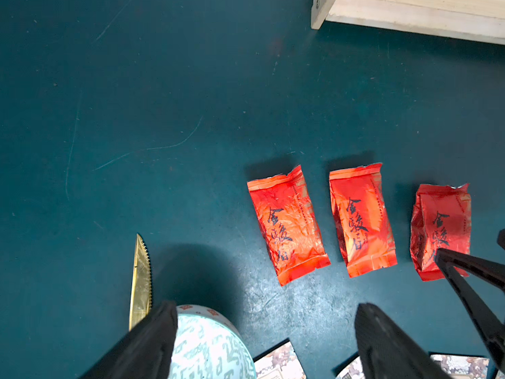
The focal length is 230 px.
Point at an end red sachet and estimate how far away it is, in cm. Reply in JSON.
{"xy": [367, 243], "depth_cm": 22.5}
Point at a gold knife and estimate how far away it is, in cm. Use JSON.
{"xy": [142, 275], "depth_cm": 21.9}
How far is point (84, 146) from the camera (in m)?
0.210
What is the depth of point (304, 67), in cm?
23.2
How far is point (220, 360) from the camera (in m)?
0.221
